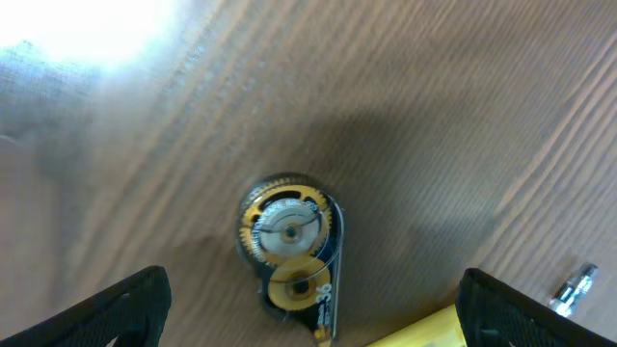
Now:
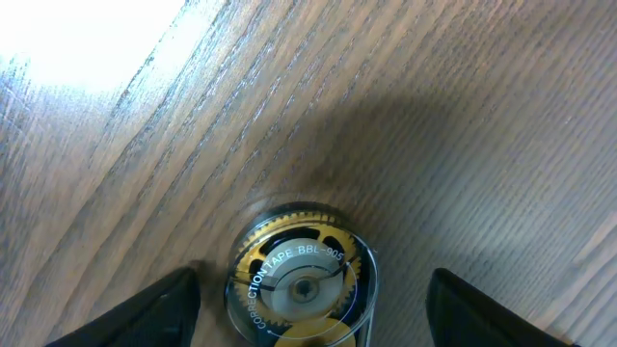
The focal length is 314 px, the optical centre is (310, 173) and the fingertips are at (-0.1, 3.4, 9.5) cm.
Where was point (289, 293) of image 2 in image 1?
[281, 236]
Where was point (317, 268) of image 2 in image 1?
[300, 216]
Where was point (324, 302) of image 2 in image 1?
[305, 243]
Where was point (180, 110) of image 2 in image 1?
[200, 108]
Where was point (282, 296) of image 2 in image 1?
[276, 237]
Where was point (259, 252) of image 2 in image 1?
[258, 208]
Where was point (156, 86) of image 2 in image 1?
[183, 90]
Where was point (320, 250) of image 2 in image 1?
[301, 202]
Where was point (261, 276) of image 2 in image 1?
[261, 222]
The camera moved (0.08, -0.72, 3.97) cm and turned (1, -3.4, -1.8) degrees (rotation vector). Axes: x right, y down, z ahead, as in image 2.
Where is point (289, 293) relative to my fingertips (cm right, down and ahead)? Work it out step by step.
Same point in image 1: (281, 236)
Lens distortion: small
Without the rotation = (281, 236) rotated by (-1, 3.4, 1.8) degrees = (298, 241)
Shift in y = 241 - 293 = -52 px
Pixels from centre = 241 - 173 = 68 px
Depth = (focal length * move down - pixels from centre * move ahead) / shift = (314 * (-0.72) - 68 * 3.97) / (-52) = (-226.08 - 269.96) / (-52) = -496.04 / (-52) = 9.5 cm
Right of the camera = (x - centre x) * depth / focal length = (289 - 310) * 9.5 / 314 = -0.6 cm
Down from the camera = (y - centre y) * depth / focal length = (293 - 173) * 9.5 / 314 = 3.6 cm
From the fingertips = (right, down, depth) - fingertips = (-0.6, 3.6, 9.5) - (-0.1, 3.4, 9.5) = (-0.5, 0.2, 0.0) cm
Would the fingertips close on that exact spot? yes
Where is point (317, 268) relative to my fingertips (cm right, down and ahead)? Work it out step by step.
Same point in image 1: (300, 216)
Lens distortion: small
Without the rotation = (300, 216) rotated by (-1, 3.4, 1.8) degrees = (317, 222)
Shift in y = 222 - 268 = -46 px
Pixels from centre = 222 - 173 = 49 px
Depth = (focal length * move down - pixels from centre * move ahead) / shift = (314 * (-0.72) - 49 * 3.97) / (-46) = (-226.08 - 194.53) / (-46) = -420.61 / (-46) = 9.1 cm
Right of the camera = (x - centre x) * depth / focal length = (317 - 310) * 9.1 / 314 = 0.2 cm
Down from the camera = (y - centre y) * depth / focal length = (268 - 173) * 9.1 / 314 = 2.8 cm
From the fingertips = (right, down, depth) - fingertips = (0.2, 2.8, 9.1) - (-0.1, 3.4, 9.5) = (0.3, -0.6, -0.4) cm
Would the fingertips close on that exact spot? yes
